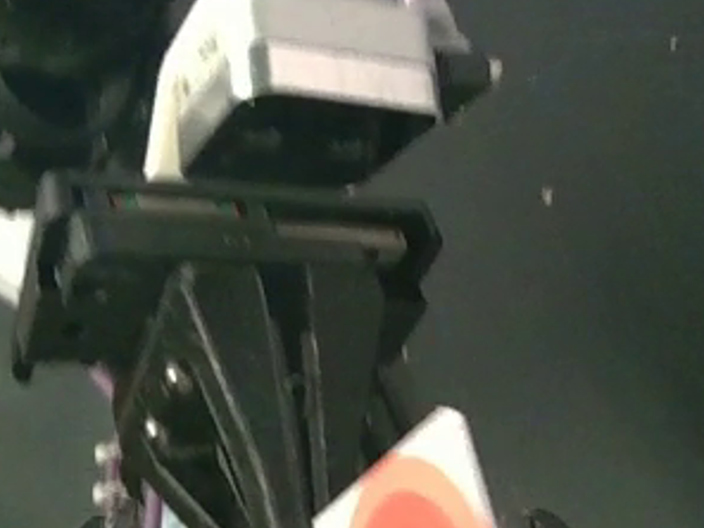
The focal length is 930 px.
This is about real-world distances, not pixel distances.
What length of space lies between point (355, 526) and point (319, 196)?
90 millimetres

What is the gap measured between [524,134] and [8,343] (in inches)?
16.57

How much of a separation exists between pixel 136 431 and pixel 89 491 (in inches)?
14.89

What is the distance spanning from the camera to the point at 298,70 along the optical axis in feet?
0.528

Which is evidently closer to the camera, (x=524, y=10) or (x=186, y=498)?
(x=186, y=498)

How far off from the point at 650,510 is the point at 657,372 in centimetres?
6.3

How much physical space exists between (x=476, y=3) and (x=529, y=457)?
1.093 ft

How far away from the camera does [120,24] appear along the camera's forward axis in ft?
0.794

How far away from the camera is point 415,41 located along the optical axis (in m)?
0.174

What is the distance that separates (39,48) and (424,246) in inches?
4.50

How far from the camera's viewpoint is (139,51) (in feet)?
0.820

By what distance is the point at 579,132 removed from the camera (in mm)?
524

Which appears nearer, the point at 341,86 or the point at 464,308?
the point at 341,86

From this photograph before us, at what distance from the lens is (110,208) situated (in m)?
0.202

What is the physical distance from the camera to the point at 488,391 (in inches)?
18.26

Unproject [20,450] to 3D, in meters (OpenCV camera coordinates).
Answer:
(-0.227, 0.128, 0.626)

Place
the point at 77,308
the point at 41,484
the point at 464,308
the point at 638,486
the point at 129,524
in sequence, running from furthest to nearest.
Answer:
1. the point at 41,484
2. the point at 464,308
3. the point at 638,486
4. the point at 77,308
5. the point at 129,524

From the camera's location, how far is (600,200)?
1.613ft

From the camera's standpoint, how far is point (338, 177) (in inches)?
7.90

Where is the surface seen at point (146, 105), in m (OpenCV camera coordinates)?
(-0.058, -0.044, 0.257)

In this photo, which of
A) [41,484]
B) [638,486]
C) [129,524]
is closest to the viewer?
[129,524]

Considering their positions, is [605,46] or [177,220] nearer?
[177,220]

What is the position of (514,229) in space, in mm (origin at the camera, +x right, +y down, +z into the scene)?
(87, -19, 511)
